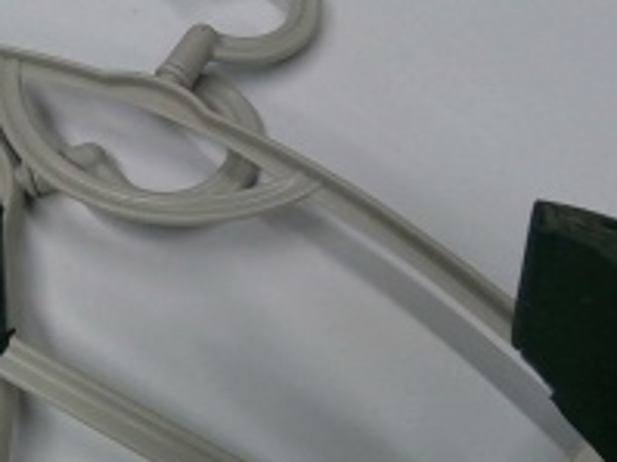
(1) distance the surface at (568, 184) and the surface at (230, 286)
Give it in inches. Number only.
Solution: 4.4
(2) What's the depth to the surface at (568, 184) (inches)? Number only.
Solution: 9.1
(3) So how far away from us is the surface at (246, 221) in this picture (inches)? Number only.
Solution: 8.5
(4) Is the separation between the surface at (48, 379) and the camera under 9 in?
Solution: yes
